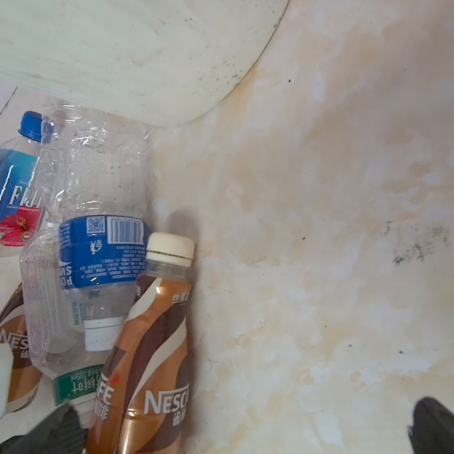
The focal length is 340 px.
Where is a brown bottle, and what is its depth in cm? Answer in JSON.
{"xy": [142, 388], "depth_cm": 20.8}
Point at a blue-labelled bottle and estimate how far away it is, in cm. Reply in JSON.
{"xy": [10, 210], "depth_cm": 40.1}
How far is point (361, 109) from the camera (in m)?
0.187
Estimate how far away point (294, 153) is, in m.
0.211
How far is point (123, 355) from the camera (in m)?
0.219
